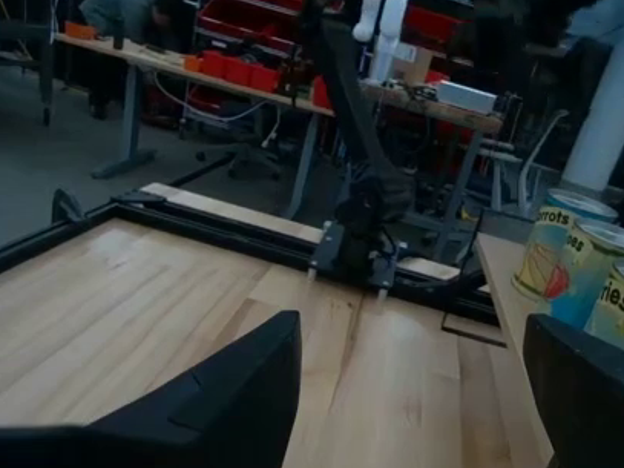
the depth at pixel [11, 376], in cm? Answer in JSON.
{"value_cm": 46.8}

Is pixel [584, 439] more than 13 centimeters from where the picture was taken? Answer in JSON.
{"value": false}

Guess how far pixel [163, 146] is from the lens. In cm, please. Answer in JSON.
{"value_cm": 432.3}

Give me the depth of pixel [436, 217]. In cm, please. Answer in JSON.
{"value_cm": 349.5}

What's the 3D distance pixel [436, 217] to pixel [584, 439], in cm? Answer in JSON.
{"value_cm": 352.5}

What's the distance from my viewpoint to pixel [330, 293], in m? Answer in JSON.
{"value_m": 0.753}

